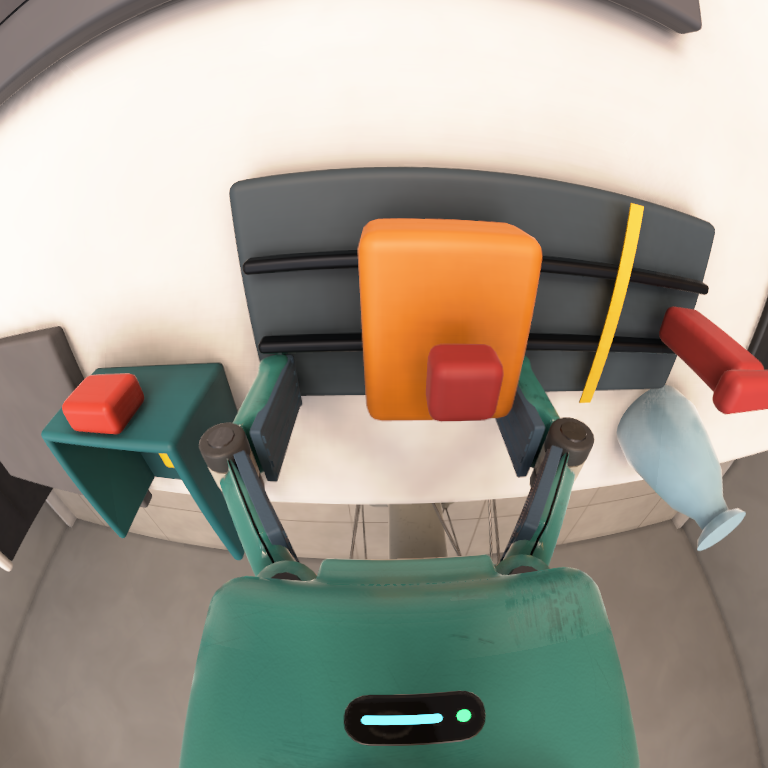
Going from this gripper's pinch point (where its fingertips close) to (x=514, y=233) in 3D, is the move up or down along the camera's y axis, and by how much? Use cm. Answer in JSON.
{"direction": "up", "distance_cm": 4.0}

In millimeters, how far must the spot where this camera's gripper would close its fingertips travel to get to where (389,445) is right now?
62

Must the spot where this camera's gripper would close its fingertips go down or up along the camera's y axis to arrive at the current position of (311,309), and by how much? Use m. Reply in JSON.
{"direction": "up", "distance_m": 0.028}

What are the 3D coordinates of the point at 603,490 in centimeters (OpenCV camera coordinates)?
(108.9, 52.8, 147.8)

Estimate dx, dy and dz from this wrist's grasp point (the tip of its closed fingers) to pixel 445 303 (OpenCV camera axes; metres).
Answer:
(0.011, -0.022, -0.049)

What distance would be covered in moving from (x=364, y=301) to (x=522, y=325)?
0.141ft

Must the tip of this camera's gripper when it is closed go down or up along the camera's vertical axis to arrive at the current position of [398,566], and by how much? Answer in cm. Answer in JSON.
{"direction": "down", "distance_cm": 3.1}

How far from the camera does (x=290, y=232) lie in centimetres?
10.8

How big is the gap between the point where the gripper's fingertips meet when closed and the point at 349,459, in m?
0.077

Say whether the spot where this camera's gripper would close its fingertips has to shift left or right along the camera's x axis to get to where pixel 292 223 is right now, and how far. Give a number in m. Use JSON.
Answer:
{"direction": "left", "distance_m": 0.035}

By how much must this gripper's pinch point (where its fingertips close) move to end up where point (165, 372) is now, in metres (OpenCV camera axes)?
(-0.111, -0.007, 0.014)

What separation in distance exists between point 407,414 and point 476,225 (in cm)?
5.9

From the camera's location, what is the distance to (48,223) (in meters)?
0.108

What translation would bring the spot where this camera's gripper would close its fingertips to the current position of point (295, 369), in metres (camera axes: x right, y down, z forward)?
(-0.039, -0.007, 0.000)

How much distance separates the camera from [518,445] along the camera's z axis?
0.111 m

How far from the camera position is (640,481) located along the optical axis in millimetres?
1462

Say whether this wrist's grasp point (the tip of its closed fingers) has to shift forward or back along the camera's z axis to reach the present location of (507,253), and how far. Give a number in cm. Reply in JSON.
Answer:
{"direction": "back", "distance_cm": 5.7}

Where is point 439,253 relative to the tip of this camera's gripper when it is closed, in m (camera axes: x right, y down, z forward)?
(0.009, -0.032, -0.057)

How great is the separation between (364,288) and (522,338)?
0.149 ft

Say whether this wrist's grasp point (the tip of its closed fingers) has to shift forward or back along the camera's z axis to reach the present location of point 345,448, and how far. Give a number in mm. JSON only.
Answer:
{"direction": "forward", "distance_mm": 55}
